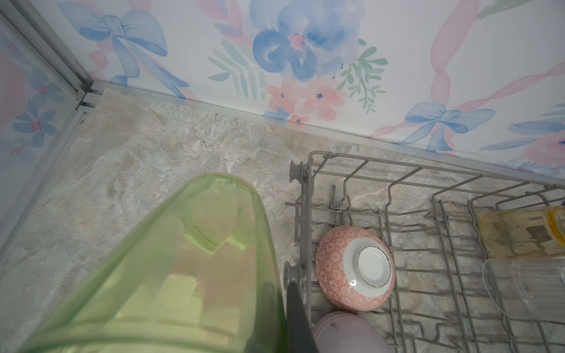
Operator: Find the difference in distance from the camera, point (246, 124) versus point (306, 36). Use centimetres.
Robot: Around 10.6 centimetres, I think.
Operator: From this vantage point, how far off is point (448, 244) in centimetres?
Robot: It's roughly 35.1 centimetres from the lens.
Operator: Quick one: point (475, 131) or point (98, 216), which is farther out from the camera?
Robot: Point (475, 131), I'd say.
Operator: Can you tell if point (105, 64) is more than 70 centimetres away from the camera? Return a boolean.
Robot: False
Operator: How far does point (401, 35) lie from the point of view of this shot in centimetres?
Robot: About 26.0 centimetres from the camera.
Operator: What's the distance between point (98, 216) and point (246, 124) in centimetres?
Robot: Roughly 26.7 centimetres.
